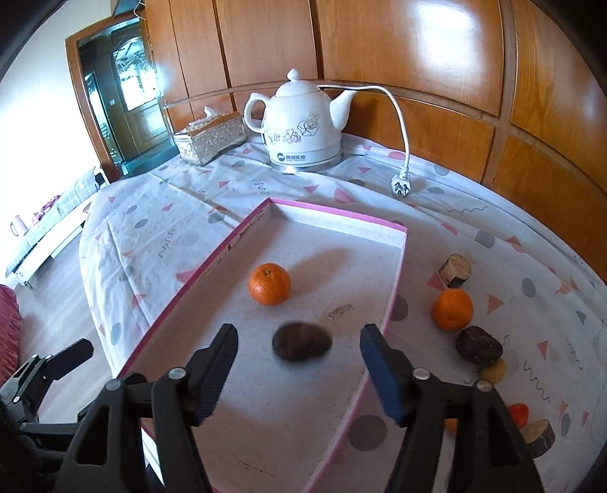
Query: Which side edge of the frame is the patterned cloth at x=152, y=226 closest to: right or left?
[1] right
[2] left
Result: [2] left
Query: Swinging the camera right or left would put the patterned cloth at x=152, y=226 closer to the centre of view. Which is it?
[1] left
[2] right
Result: [1] left
